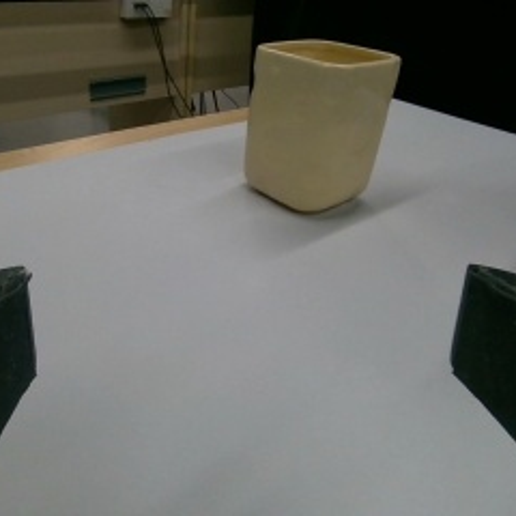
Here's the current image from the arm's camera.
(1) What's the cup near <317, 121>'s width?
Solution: 10.1 centimeters
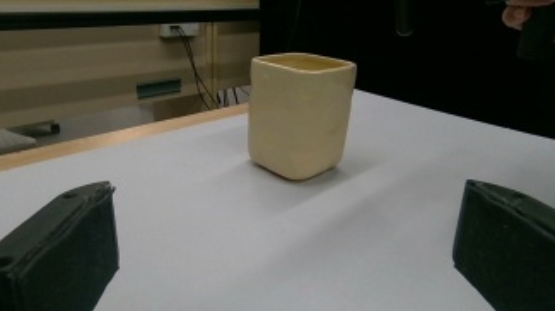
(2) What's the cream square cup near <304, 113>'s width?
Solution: 10.0 centimeters
